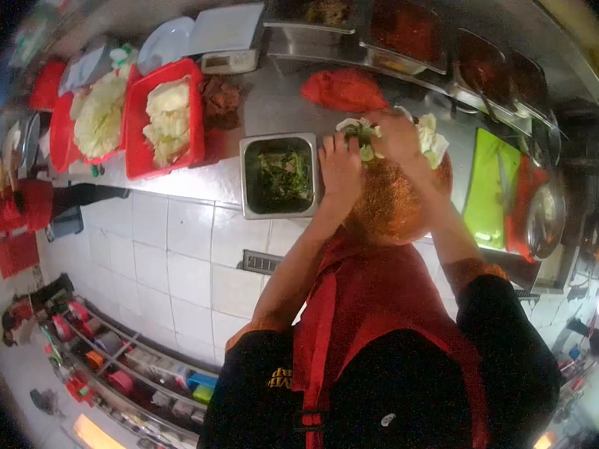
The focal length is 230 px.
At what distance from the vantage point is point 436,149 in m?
0.46

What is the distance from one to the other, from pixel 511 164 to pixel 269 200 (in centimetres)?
73.5

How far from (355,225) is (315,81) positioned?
36.3 centimetres

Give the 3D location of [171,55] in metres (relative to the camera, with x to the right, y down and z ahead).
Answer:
(-0.394, -0.505, 0.475)

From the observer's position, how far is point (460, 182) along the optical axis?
0.51 m

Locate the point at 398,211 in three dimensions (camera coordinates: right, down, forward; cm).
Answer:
(23.9, -3.1, 52.0)

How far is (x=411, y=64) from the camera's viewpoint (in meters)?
0.32

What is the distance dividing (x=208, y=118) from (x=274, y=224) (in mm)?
1013

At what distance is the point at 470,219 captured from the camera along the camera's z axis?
52.7cm

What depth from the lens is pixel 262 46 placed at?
17.89 inches

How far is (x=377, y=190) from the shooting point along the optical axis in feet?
1.70

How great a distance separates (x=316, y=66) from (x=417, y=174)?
1.156ft

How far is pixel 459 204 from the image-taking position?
0.52 meters

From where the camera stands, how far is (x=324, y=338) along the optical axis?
248mm

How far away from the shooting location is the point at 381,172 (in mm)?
516

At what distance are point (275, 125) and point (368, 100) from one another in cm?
23.9

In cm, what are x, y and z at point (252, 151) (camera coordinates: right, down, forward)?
(-11.5, -17.4, 52.8)
